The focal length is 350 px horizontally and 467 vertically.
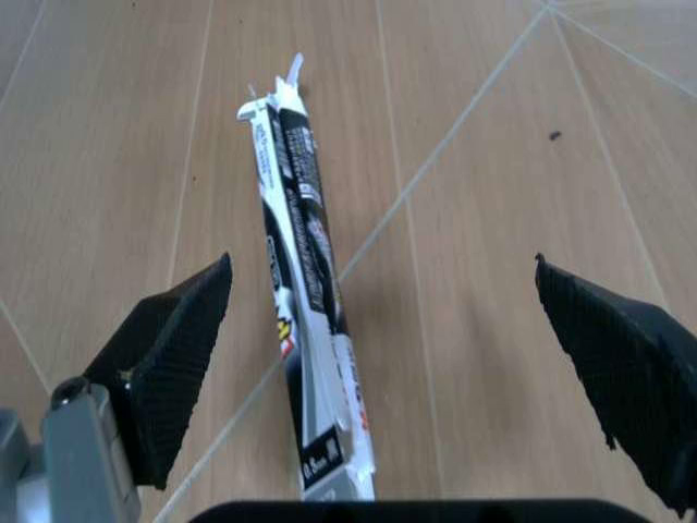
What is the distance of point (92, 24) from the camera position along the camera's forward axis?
0.289m

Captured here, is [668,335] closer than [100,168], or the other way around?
[668,335]

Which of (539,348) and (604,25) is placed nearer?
(539,348)

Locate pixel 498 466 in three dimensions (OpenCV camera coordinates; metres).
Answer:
(0.078, 0.077, 0.176)

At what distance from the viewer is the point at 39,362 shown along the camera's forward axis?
19.7 cm

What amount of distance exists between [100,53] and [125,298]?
0.170 metres

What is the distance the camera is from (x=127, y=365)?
71mm

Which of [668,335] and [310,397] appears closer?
[668,335]

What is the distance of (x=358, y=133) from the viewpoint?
248mm

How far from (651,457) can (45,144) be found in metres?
0.343

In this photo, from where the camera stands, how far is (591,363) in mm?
95

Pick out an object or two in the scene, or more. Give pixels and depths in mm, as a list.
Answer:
- thin black-and-white stick wrapper (310,315): 165 mm

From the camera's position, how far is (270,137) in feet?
0.692

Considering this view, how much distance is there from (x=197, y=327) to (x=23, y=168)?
0.795ft

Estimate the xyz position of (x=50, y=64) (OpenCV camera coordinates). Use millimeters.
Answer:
(-232, -118, 274)

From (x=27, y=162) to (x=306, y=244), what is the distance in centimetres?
21.5

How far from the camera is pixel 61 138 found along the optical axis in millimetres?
249

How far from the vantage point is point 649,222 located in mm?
222
